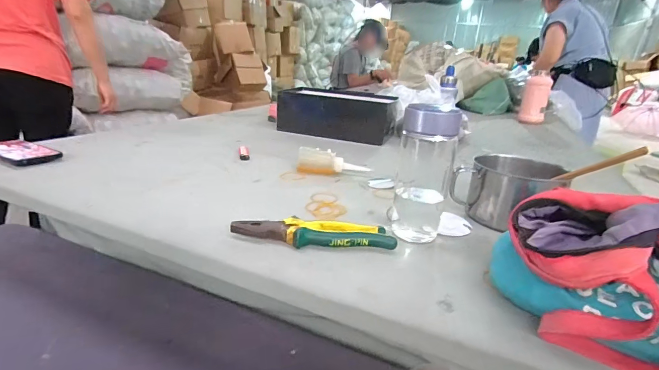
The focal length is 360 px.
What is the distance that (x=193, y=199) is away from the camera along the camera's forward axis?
568mm

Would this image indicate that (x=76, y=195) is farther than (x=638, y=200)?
Yes

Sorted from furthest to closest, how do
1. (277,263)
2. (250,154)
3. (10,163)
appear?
(250,154) > (10,163) > (277,263)

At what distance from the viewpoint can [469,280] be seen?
40.2 centimetres

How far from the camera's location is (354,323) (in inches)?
13.67

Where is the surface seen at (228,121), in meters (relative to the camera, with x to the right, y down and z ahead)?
(-0.313, -0.195, 1.122)

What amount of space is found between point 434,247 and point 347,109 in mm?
582

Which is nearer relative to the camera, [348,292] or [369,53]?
[348,292]

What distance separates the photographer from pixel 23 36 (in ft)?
3.922

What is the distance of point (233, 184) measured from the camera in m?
0.636

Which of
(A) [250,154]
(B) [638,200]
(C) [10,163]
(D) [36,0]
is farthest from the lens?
(D) [36,0]

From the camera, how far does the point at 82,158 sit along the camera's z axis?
66.9cm

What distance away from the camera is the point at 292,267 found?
40.9 cm

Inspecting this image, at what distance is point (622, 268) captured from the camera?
0.871ft

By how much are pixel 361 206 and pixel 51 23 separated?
128.6cm

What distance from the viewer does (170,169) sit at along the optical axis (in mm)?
655

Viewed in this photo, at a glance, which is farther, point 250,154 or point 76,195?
point 250,154

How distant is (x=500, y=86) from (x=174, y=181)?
5.161 ft

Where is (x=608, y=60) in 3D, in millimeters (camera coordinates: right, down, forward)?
(1307, -582, 1699)

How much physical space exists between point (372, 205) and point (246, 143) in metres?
0.428

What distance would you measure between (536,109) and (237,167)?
1.234 m

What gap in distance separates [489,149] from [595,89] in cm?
125.1

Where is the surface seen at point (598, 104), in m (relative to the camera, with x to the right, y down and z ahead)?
(1.330, -0.399, 1.794)
